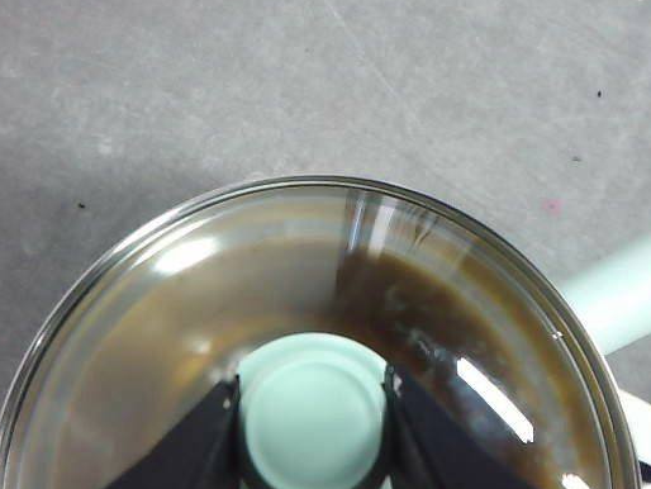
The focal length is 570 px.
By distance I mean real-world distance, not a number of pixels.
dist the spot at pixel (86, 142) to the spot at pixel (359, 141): 164mm
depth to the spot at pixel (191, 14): 383mm
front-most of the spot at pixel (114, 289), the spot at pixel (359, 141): The spot at pixel (114, 289)
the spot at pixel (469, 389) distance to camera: 160mm
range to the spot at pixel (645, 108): 373mm
